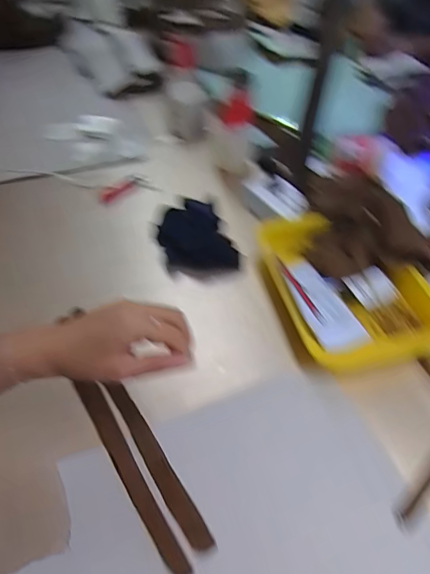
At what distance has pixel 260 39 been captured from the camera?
1025 millimetres

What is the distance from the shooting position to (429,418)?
0.476 meters

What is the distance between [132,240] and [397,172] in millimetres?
489

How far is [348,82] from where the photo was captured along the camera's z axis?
0.859m

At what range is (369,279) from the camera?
575 mm

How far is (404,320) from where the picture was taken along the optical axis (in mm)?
551

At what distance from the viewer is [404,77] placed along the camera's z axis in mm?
968

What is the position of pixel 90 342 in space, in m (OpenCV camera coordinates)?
(-0.102, 0.045, 0.341)

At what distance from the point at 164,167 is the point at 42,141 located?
0.855 ft

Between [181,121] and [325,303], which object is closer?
[325,303]

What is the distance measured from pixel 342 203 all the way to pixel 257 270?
178mm

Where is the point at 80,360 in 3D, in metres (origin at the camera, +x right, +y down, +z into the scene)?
(-0.111, 0.061, 0.345)

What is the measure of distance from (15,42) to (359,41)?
891 mm

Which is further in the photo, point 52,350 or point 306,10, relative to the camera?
point 306,10

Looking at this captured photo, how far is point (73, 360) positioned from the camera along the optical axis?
0.345 meters

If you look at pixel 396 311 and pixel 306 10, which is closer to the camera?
pixel 396 311

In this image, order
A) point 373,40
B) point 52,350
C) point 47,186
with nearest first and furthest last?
point 52,350
point 47,186
point 373,40

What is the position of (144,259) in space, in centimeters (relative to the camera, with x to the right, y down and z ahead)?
(-11.1, -4.3, 65.6)

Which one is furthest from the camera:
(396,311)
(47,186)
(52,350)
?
(47,186)

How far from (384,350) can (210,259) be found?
268mm

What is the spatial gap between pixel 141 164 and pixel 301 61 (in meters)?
0.640

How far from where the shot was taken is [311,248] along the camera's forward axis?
634mm

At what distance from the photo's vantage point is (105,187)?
0.734 meters
